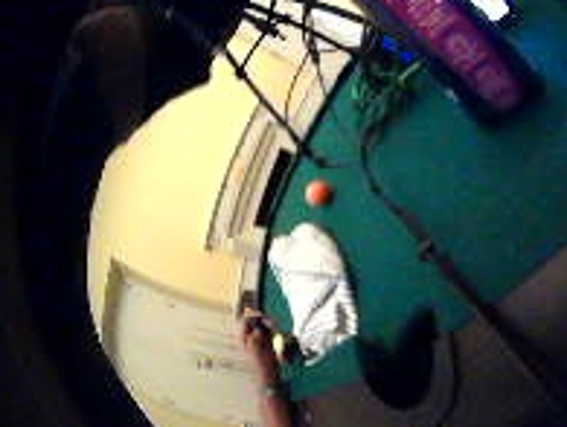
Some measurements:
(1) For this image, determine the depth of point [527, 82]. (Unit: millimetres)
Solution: 79
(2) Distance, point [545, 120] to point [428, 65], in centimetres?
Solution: 11.3
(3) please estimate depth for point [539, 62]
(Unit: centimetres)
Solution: 7.1
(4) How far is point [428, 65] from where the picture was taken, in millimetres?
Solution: 128
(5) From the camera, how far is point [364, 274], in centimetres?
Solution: 29.7
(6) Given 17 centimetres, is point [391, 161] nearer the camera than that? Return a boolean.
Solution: False
